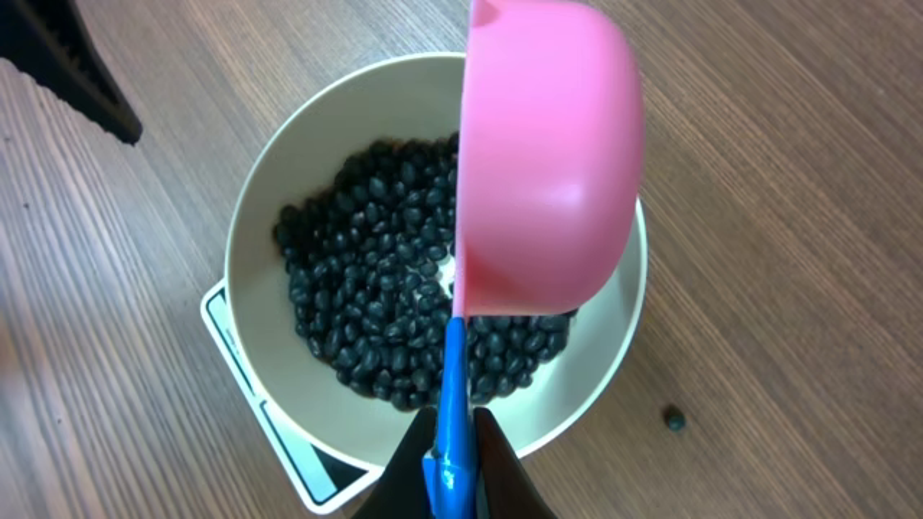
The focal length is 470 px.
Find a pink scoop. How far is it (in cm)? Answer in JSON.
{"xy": [553, 113], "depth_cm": 9.2}
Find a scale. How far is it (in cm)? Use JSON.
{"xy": [328, 482], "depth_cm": 25.9}
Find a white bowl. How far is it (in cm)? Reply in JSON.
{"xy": [395, 100], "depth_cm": 22.3}
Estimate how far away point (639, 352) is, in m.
0.257
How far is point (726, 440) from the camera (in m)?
0.243
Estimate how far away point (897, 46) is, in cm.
26.1
